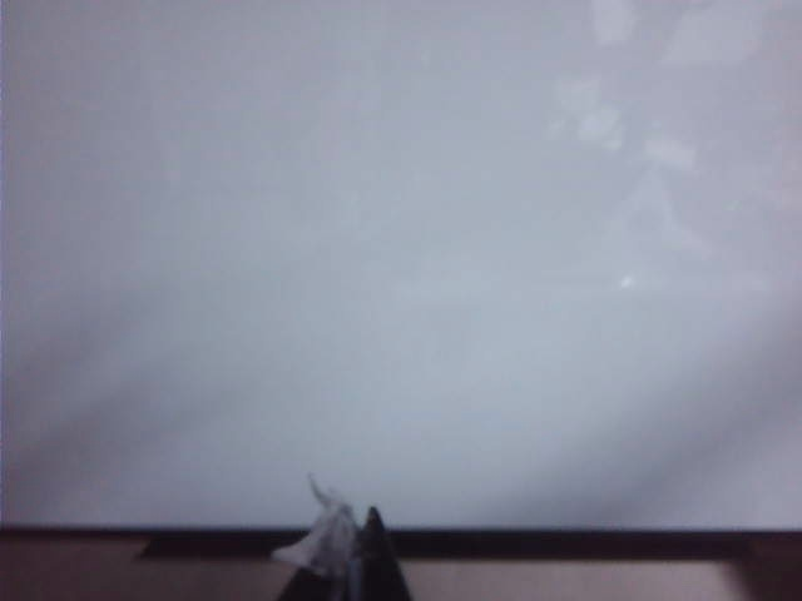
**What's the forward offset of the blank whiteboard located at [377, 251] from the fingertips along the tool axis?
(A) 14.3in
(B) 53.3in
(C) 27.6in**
(A)

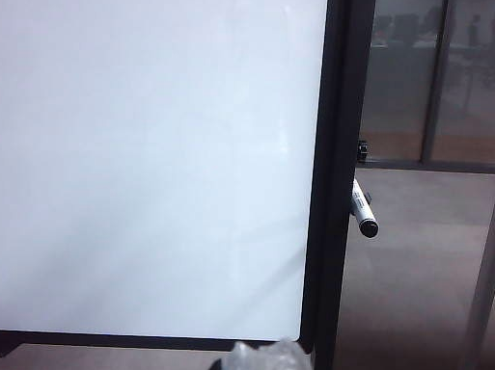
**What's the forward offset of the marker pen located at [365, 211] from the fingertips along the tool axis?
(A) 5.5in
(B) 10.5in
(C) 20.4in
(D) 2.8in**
(B)

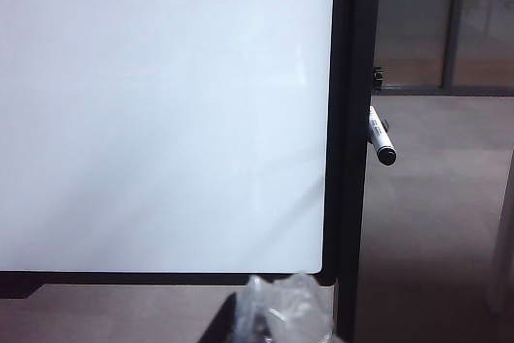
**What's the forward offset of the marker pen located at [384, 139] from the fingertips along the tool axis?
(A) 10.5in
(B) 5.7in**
(A)

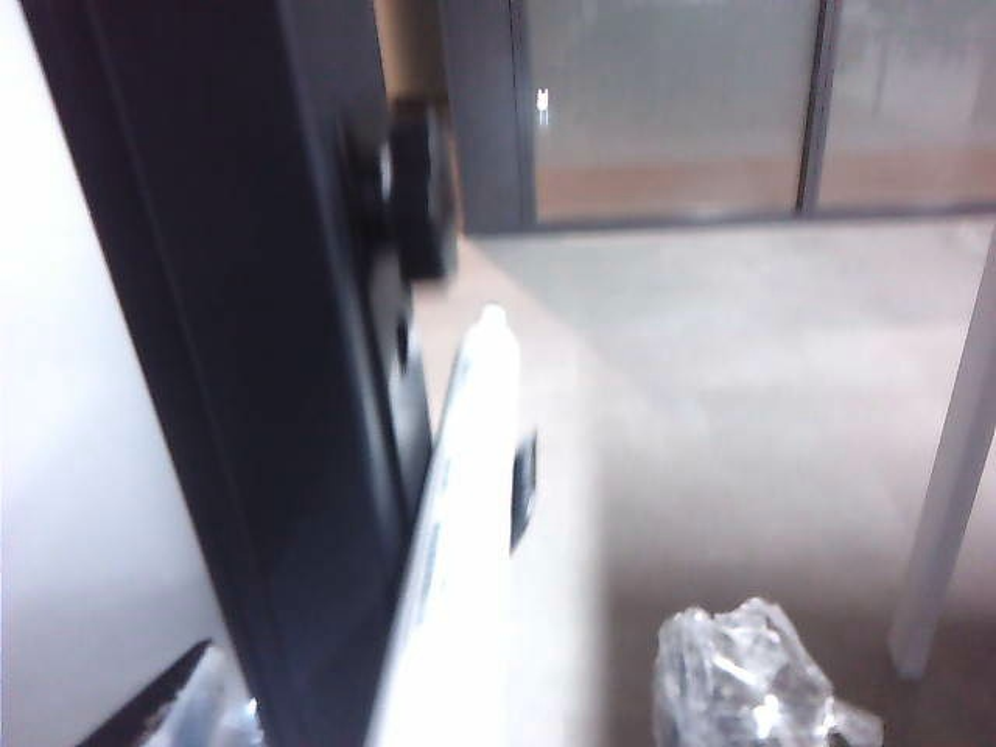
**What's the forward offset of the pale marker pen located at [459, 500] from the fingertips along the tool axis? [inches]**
0.8in

